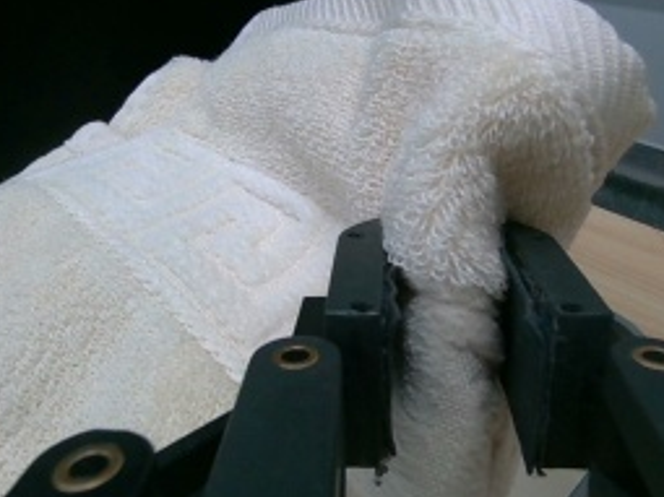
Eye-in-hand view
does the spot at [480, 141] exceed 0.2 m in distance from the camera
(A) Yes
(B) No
B
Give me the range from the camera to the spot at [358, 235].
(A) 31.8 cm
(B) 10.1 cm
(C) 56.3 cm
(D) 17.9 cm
B
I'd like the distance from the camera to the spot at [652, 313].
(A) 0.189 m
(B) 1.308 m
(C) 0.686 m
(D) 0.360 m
D
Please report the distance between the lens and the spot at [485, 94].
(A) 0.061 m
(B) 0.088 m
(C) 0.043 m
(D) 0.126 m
B
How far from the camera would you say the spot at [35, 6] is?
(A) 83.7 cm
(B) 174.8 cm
A
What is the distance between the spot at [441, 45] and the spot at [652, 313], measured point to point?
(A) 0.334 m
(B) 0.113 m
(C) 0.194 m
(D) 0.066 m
A
